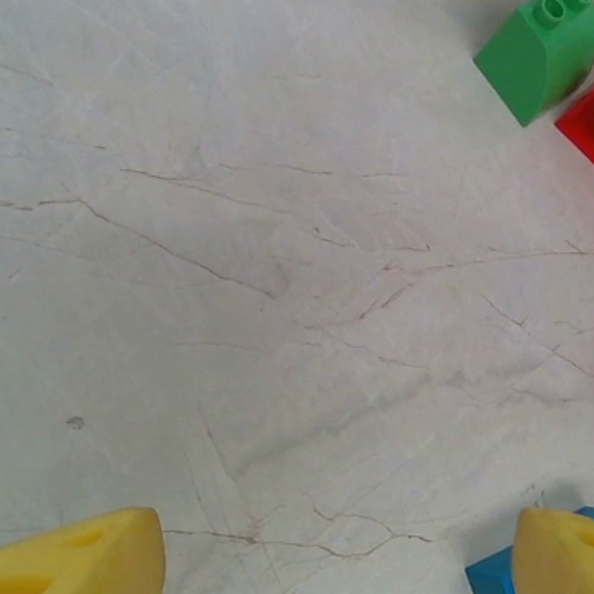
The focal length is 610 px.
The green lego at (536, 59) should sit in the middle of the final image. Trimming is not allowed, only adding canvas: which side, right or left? right
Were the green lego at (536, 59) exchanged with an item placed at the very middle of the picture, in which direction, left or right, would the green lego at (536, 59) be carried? left
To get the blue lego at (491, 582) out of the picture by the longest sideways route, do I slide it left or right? left
